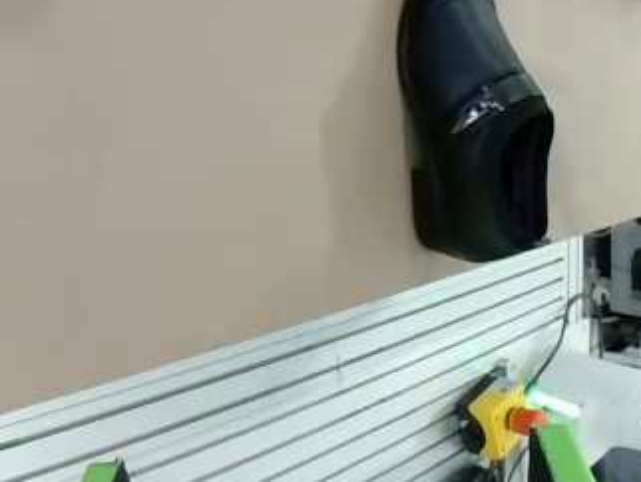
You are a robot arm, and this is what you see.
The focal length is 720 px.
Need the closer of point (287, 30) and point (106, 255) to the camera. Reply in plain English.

Point (106, 255), by the look of it.

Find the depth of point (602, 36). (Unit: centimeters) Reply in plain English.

78.7 centimetres, roughly.

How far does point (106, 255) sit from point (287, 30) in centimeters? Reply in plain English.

Estimated: 19.4 centimetres.

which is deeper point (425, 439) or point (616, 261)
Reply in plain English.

Point (616, 261), by depth.

